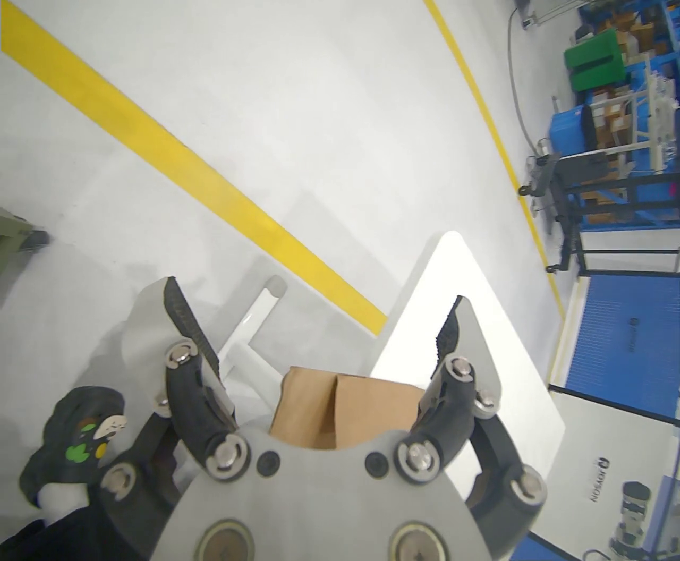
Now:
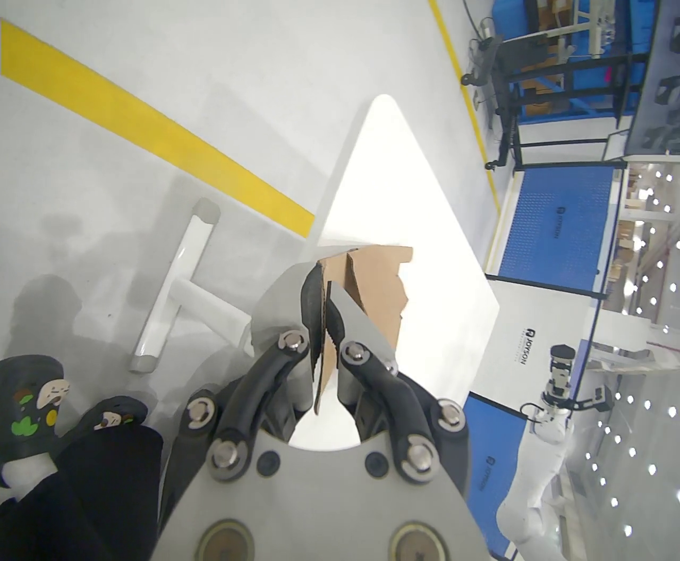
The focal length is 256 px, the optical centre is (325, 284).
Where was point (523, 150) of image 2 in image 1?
[586, 256]
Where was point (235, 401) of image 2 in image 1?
on the gripper
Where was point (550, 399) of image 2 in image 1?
[619, 547]
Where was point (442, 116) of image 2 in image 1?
[499, 221]
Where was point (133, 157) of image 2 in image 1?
[230, 237]
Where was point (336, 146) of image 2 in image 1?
[395, 242]
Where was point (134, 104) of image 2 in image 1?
[241, 199]
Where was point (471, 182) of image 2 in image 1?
[530, 284]
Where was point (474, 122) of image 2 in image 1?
[532, 228]
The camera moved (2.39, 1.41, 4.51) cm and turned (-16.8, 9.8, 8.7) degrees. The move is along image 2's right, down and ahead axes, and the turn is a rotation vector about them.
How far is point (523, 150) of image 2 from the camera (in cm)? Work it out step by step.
Match in image 1: (586, 256)
Lens distortion: too large to triangulate
Depth ≈ 300.2 cm
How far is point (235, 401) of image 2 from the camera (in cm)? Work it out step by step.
Match in image 1: it moves with the camera, so can't triangulate
Depth ≈ 7.1 cm
